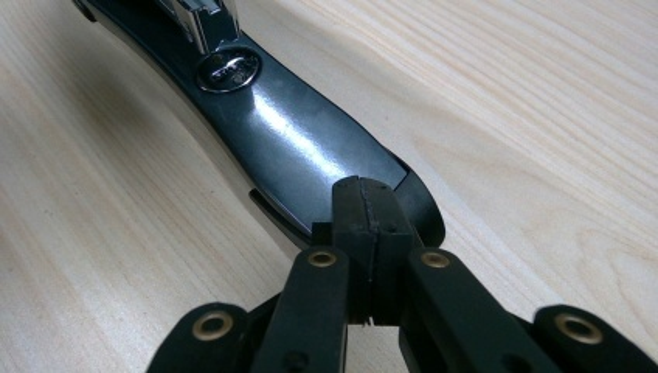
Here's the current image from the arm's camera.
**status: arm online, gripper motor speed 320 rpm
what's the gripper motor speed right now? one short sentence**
the gripper motor speed is 320 rpm.

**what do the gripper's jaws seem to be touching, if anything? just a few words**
the end of a black stapler, it seems

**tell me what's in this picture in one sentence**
a black robot gripper with its jaws closed is at the near end of what looks like a black stapler lying on a pale wood-grain table.

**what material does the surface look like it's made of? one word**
wood

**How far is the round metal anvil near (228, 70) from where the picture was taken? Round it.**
14 centimeters

